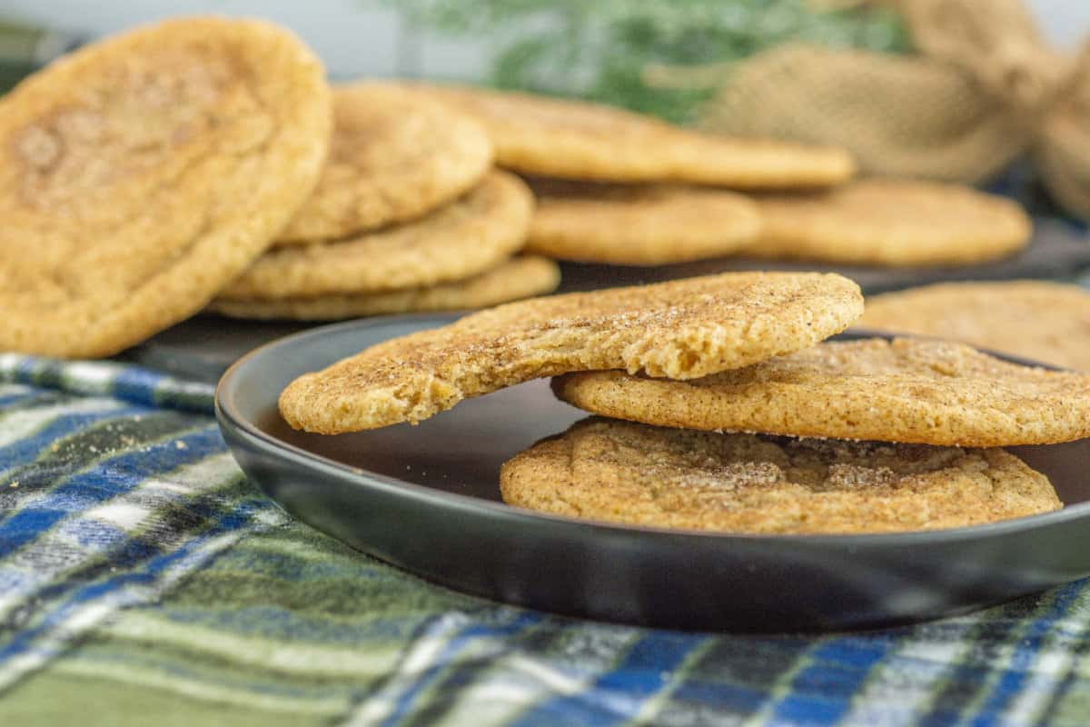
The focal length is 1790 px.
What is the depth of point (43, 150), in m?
0.386
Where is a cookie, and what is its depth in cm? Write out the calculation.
Pixel: (577, 343)
Edges: (280, 399), (856, 294)
Span in the image = sqrt((856 - 280)**2 + (399 - 294)**2) = 585 px
True span ~ 8.7 cm
Distance from the camera = focal length * true span / span in the image = 1790 * 8.7 / 585 = 26.6 cm
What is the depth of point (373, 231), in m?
0.386
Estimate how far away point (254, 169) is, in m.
0.364
